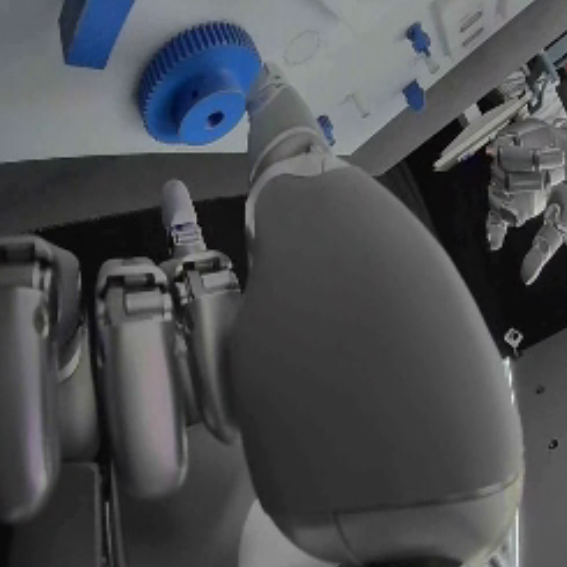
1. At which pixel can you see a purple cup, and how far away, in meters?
I don't see a purple cup.
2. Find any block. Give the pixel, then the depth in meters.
(x=91, y=1), 0.049 m
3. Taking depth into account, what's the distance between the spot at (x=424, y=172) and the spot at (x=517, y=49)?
Around 2.681 m, point to point.
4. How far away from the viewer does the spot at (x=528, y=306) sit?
It's roughly 2.647 m from the lens.
